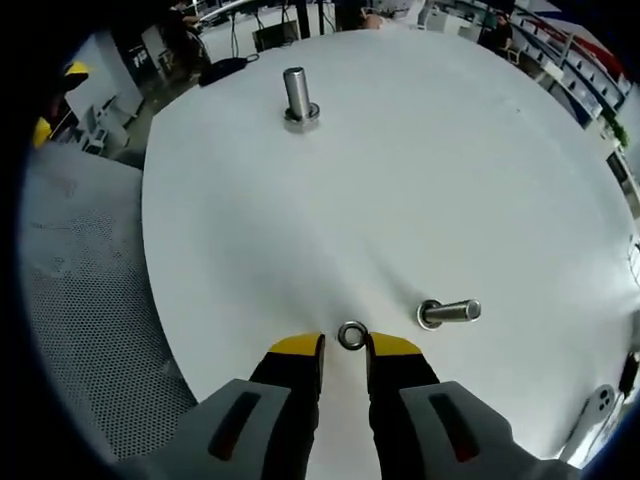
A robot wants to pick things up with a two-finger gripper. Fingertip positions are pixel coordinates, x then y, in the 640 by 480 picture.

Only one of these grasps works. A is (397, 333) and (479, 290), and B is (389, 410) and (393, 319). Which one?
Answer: A

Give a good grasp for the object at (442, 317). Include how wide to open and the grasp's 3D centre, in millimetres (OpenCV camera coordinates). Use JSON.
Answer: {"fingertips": [[440, 333], [448, 292]], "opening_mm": 22, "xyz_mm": [58, 38, 96]}

